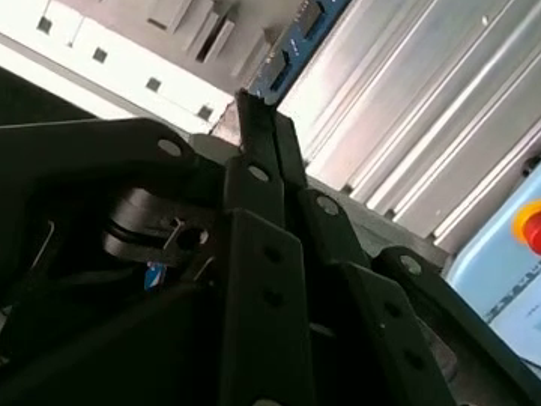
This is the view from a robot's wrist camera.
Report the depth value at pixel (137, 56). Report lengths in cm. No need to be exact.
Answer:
approximately 38 cm
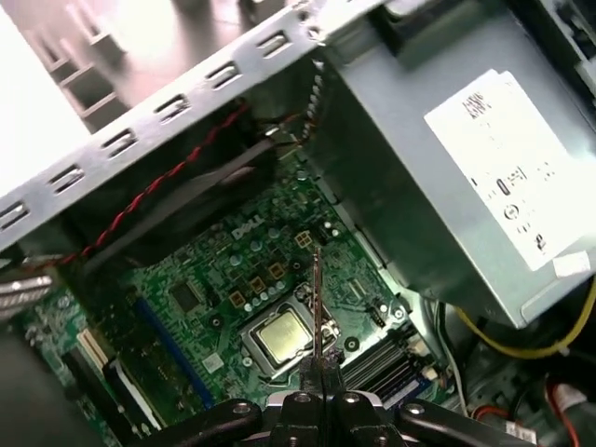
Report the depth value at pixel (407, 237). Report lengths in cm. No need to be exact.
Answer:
approximately 20 cm
